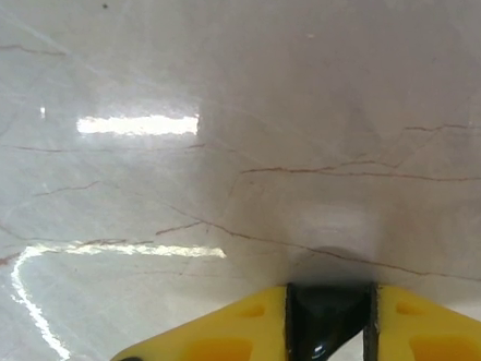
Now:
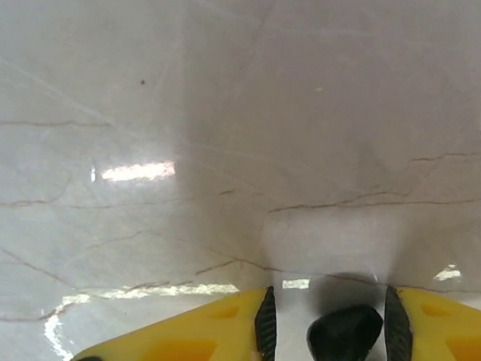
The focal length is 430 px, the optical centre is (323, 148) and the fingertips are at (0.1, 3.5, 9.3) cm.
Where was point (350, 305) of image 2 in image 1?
[325, 283]
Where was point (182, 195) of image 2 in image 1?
[145, 145]
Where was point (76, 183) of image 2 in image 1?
[23, 120]
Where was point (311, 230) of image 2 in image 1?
[288, 197]
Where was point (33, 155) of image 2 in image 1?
out of view
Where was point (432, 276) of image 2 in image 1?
[413, 256]
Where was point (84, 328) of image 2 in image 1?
[29, 283]
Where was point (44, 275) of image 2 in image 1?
out of view
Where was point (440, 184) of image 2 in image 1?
[433, 158]
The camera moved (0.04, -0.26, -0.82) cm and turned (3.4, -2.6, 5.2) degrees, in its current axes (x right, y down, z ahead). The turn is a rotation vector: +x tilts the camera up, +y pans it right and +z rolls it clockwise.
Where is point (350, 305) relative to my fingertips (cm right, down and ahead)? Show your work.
Same point in image 1: (325, 283)
Lens distortion: small
Corrected for the turn = (325, 283) rotated by (-3.4, 2.6, -5.2) degrees = (358, 310)
Parallax in x = 358 - 350 = 8 px, too small to triangulate
Estimated depth ≈ 9.6 cm
Right of the camera = (x - centre x) × depth / focal length = (350 - 323) × 9.6 / 430 = 0.6 cm
Down from the camera = (y - centre y) × depth / focal length = (305 - 148) × 9.6 / 430 = 3.5 cm
Offset = (right, down, depth) - fingertips = (0.6, 3.5, 9.6) - (0.1, 3.5, 9.3) = (0.5, 0.0, 0.3) cm
If I closed now, would that point be between the fingertips? yes
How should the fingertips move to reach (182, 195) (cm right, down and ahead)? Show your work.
Same point in image 1: (145, 145)
Lens distortion: small
Corrected for the turn = (145, 145) rotated by (-3.4, 2.6, -5.2) degrees = (169, 185)
Parallax in x = 169 - 182 = -13 px
Pixels from centre = 169 - 323 = -154 px
Depth = (focal length × move right - pixels from centre × move ahead) / parallax = (430 × 0.04 - (-154) × (-0.82)) / (-13) = (17.2 - 126.28) / (-13) = -109.08 / (-13) = 8.4 cm
Right of the camera = (x - centre x) × depth / focal length = (182 - 323) × 8.4 / 430 = -2.8 cm
Down from the camera = (y - centre y) × depth / focal length = (195 - 148) × 8.4 / 430 = 0.9 cm
Offset = (right, down, depth) - fingertips = (-2.8, 0.9, 8.4) - (0.1, 3.5, 9.3) = (-2.9, -2.6, -0.9) cm
If I closed now, would that point be between the fingertips? no
